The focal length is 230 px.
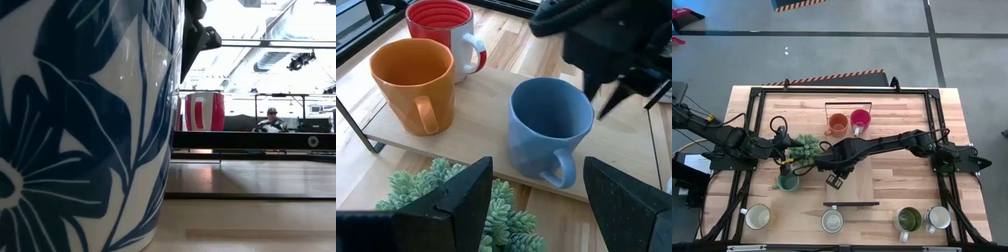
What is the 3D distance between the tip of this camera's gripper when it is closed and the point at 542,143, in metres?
0.107

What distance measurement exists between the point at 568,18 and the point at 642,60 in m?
0.057

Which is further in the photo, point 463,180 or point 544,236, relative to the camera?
point 544,236

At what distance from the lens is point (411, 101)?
0.243 meters

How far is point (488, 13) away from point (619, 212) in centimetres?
66.9

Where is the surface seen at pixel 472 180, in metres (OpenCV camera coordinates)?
(-0.011, 0.019, 0.079)

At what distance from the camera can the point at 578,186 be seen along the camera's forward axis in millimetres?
280

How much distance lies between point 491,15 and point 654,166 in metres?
0.545

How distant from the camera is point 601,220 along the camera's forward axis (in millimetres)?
87

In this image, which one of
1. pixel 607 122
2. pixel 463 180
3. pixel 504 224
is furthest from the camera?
pixel 607 122

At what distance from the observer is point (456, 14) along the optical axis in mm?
333

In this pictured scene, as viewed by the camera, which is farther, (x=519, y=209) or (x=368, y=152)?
(x=368, y=152)

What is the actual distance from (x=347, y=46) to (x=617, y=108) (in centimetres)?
52.1

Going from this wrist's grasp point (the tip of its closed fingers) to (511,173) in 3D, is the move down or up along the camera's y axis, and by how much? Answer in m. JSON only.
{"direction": "down", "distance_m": 0.039}

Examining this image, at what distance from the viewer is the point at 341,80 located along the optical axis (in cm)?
42.4

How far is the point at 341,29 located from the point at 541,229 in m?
2.606

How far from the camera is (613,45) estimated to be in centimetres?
13.8

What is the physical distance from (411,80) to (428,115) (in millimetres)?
92

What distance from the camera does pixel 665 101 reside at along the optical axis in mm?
456

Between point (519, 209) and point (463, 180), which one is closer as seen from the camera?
point (463, 180)

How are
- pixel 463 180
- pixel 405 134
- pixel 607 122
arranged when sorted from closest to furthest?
1. pixel 463 180
2. pixel 405 134
3. pixel 607 122

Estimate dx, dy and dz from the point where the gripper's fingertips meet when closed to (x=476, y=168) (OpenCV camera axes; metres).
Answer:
(-0.029, -0.003, -0.018)

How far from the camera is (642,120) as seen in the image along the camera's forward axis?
0.360m

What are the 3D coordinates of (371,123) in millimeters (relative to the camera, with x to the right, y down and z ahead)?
(-177, -3, 316)

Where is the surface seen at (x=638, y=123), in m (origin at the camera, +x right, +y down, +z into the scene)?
(0.223, -0.005, 0.357)

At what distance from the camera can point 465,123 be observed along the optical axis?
329 mm

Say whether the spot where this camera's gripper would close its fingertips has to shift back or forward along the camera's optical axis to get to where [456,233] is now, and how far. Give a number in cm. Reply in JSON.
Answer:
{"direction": "back", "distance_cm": 4.7}
